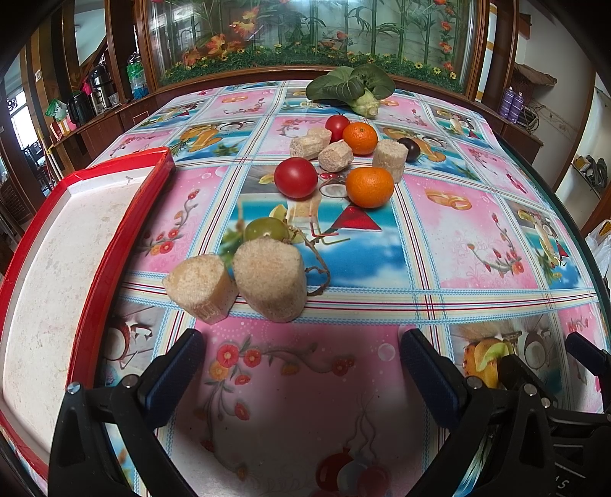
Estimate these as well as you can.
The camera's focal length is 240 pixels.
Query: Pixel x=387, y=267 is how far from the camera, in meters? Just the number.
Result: 0.137
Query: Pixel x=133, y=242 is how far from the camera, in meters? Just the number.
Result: 0.136
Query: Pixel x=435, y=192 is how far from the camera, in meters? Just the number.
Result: 0.186
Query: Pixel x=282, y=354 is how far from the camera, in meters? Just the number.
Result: 0.108
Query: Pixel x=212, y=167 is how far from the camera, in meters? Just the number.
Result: 0.207
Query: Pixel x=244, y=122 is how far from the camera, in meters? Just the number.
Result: 0.282
